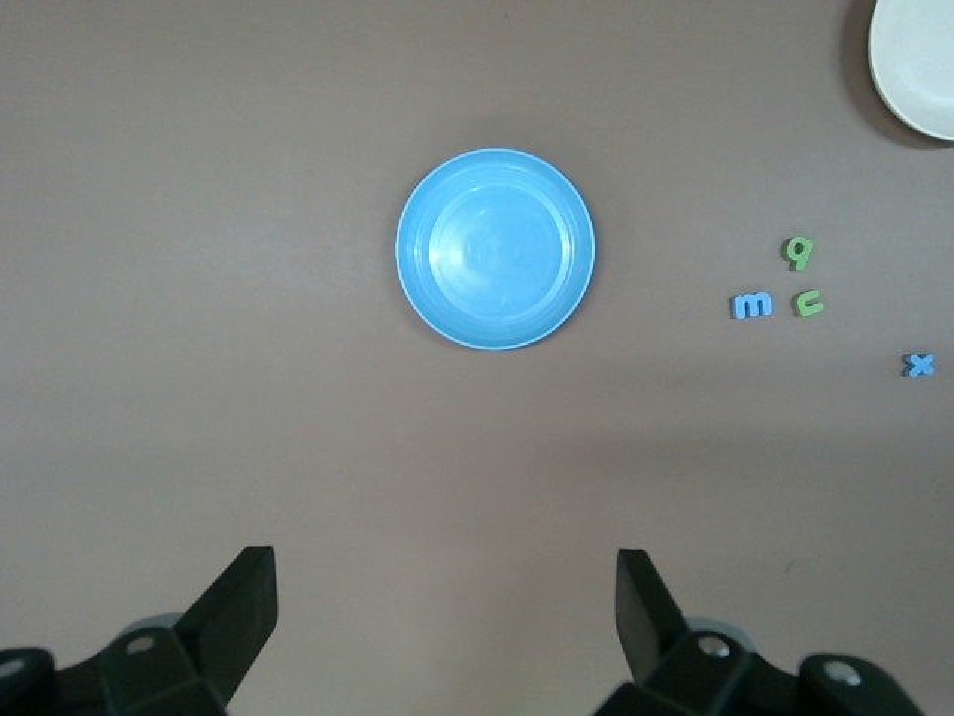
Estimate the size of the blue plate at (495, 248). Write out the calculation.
Real size ≈ 19.9 cm
Edge pixels: (494, 148), (494, 349)
Size in pixels = 349 - 148 = 201 px
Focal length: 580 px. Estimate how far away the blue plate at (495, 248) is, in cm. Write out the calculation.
Distance from the camera = focal length * real size / size in pixels = 580 * 19.9 / 201 = 57.4 cm
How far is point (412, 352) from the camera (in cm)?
61.3
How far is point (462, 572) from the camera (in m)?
0.64
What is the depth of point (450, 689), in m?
0.65
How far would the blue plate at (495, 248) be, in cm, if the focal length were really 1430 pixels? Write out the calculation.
Distance from the camera = focal length * real size / size in pixels = 1430 * 19.9 / 201 = 141.6 cm
